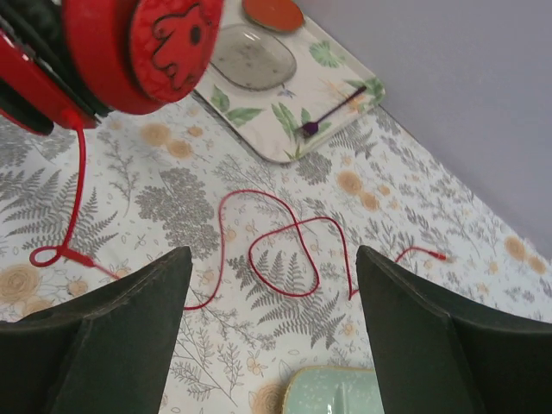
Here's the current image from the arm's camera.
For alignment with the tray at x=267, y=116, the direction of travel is left.
